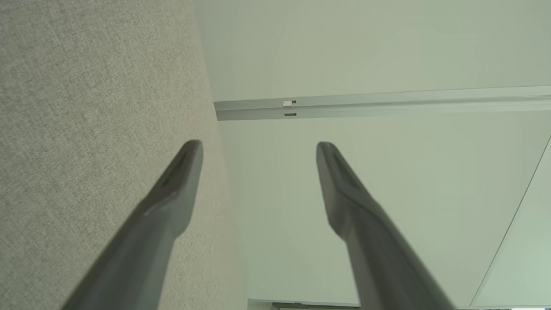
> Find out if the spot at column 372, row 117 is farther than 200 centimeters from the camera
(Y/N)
N
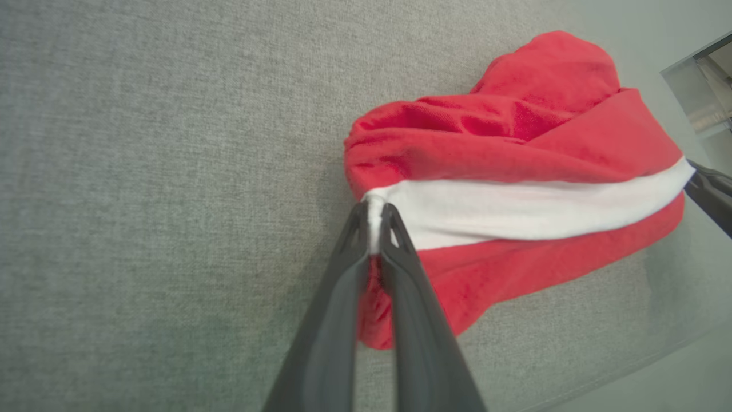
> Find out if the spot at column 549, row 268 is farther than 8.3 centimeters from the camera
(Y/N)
Y
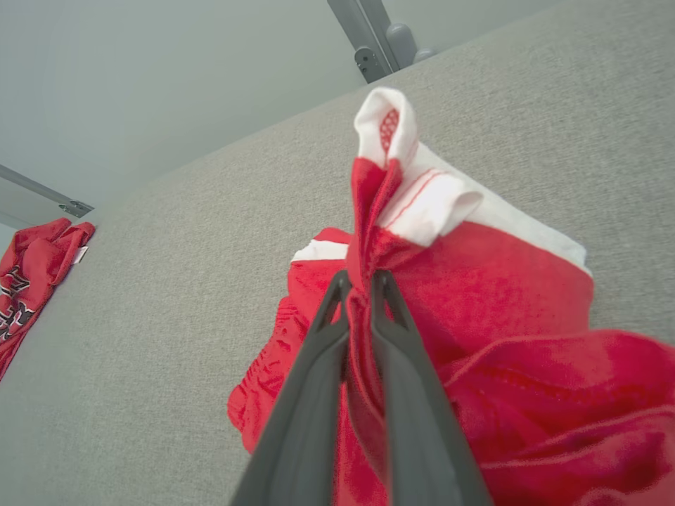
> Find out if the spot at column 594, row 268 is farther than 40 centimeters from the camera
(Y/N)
N
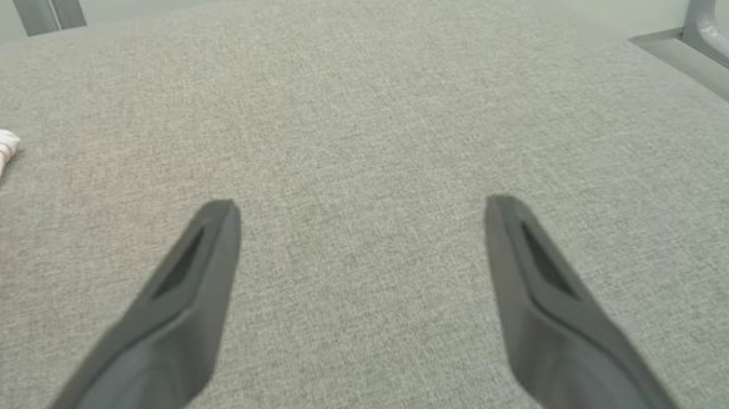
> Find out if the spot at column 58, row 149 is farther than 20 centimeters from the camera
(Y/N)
Y
